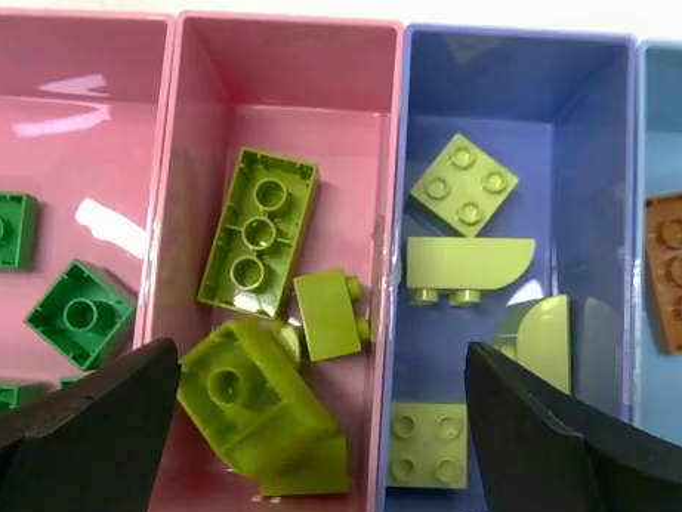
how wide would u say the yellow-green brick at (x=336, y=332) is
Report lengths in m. Something like 0.019 metres.
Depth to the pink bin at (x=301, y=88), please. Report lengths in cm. 23.4 centimetres or so.
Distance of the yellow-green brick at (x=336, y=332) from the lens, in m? Approximately 0.212 metres.
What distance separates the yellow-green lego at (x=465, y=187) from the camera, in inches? Roughly 9.0 inches.
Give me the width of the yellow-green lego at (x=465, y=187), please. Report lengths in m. The yellow-green lego at (x=465, y=187): about 0.031 metres.
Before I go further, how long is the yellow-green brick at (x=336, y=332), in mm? Around 31 millimetres, longest side.
